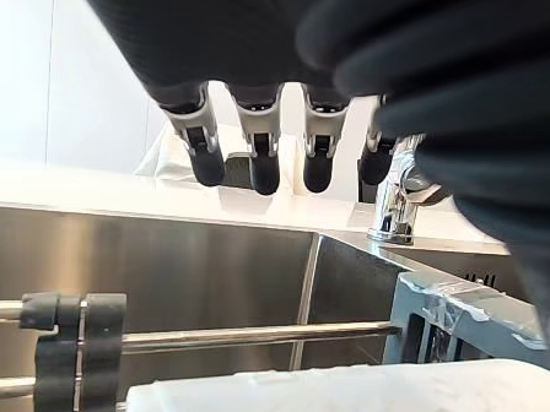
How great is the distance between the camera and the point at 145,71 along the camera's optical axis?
0.089 metres

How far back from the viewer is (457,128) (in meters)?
0.055

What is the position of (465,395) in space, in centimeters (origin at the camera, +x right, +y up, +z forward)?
(7.9, -7.8, 15.2)

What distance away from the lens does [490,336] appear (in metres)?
0.191

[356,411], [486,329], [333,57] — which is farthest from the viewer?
[486,329]

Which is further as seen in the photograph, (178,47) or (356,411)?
(356,411)

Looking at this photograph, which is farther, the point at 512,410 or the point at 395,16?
the point at 512,410

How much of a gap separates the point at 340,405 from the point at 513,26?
0.341 feet

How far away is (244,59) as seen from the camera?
0.083m

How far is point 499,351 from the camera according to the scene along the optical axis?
186 mm

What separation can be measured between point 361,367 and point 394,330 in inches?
5.27

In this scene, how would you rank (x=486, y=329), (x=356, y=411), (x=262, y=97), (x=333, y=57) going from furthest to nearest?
1. (x=486, y=329)
2. (x=262, y=97)
3. (x=356, y=411)
4. (x=333, y=57)

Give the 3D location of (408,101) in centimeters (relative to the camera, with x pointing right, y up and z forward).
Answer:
(2.2, 1.8, 6.0)

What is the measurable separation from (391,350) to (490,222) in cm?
22.1

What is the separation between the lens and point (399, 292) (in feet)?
0.873

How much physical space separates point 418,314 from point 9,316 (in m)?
0.215

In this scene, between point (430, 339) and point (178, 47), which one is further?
point (430, 339)

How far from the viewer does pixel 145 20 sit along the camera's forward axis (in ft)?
0.239

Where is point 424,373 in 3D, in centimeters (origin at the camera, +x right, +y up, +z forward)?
(6.4, -7.1, 15.8)

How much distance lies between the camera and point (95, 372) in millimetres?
151

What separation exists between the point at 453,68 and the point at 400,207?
1.364 ft

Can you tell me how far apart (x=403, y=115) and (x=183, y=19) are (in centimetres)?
4.5

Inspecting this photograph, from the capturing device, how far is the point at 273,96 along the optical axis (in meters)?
0.137
